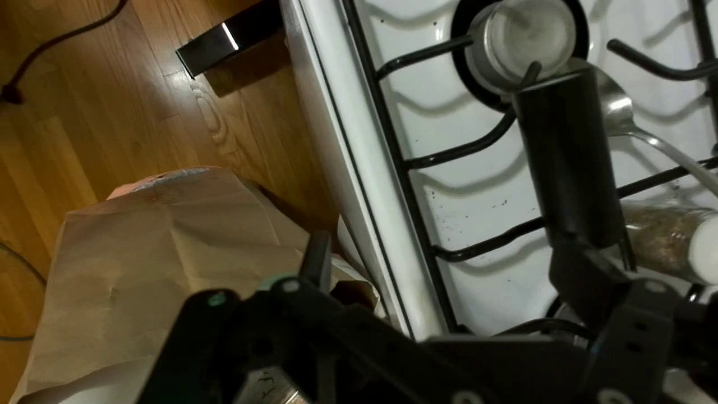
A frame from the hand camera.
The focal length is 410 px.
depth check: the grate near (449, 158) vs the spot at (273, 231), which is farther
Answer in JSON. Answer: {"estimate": "spot at (273, 231)"}
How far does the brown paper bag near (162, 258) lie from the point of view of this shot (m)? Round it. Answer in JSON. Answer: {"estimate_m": 0.38}
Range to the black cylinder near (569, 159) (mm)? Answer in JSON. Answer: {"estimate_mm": 207}
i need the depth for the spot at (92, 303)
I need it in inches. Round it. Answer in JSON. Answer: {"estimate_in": 13}
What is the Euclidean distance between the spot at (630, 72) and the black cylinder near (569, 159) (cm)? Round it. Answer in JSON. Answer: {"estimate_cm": 14}
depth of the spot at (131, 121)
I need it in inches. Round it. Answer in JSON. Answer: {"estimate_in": 43}
